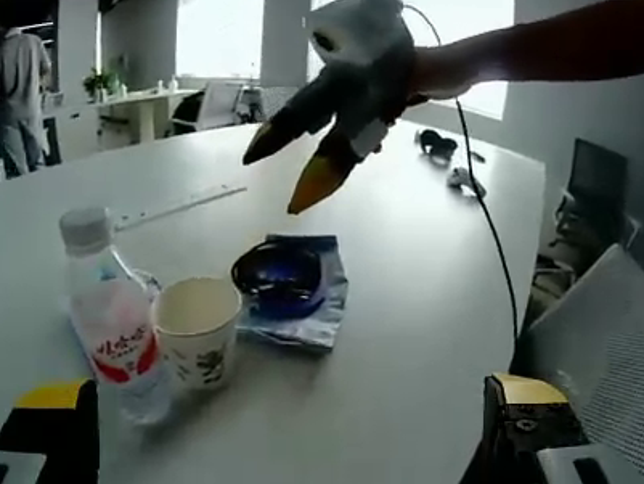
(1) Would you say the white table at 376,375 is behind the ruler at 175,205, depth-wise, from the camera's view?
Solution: No.
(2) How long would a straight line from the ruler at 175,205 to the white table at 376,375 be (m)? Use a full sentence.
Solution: The estimated distance from the white table at 376,375 to the ruler at 175,205 is 0.472 metres.
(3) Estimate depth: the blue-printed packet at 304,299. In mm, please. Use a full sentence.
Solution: Relative to the camera, the blue-printed packet at 304,299 sits at a depth of 369 millimetres.
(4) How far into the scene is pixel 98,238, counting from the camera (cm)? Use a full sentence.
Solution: The depth of pixel 98,238 is 15.4 centimetres.
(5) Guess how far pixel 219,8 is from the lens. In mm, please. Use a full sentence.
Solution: The depth of pixel 219,8 is 3197 millimetres.
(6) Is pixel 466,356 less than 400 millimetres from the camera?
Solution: Yes.
